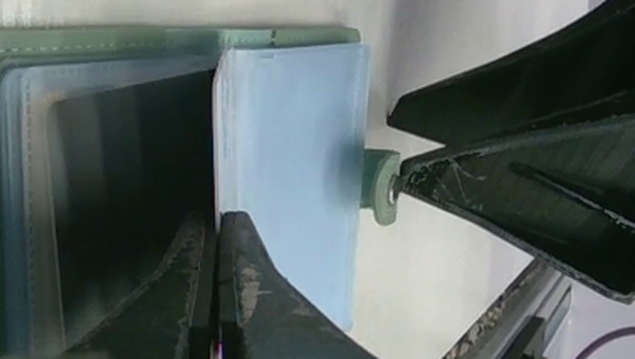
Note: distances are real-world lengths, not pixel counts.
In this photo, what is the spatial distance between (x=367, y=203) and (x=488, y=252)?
0.235 m

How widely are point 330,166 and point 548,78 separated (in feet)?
0.321

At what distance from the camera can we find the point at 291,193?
0.207 metres

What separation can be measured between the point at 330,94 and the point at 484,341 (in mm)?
312

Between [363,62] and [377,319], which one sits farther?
[377,319]

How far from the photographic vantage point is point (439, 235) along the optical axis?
0.368m

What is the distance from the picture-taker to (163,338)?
0.082 metres

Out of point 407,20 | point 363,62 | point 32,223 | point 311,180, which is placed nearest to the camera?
point 32,223

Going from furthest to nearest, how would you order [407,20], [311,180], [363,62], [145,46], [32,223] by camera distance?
[407,20], [363,62], [311,180], [145,46], [32,223]

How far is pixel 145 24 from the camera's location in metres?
0.151

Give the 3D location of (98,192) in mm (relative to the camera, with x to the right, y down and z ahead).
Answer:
(-43, 2, 138)

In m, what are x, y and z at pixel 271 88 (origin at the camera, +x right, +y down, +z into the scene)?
(-0.013, -0.024, 0.190)

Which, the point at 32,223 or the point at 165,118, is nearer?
the point at 32,223

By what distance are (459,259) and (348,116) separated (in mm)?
195

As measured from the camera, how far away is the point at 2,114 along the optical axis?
4.47 inches

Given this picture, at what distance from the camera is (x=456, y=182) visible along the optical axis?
0.792 ft

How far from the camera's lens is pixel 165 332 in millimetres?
83

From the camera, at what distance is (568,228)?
0.246m

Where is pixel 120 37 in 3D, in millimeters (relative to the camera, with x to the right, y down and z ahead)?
(-40, -29, 141)

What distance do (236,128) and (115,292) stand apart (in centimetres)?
5.2

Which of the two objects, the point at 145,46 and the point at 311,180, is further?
the point at 311,180

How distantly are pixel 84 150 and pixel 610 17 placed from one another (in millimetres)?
203

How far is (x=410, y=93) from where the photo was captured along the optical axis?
280mm
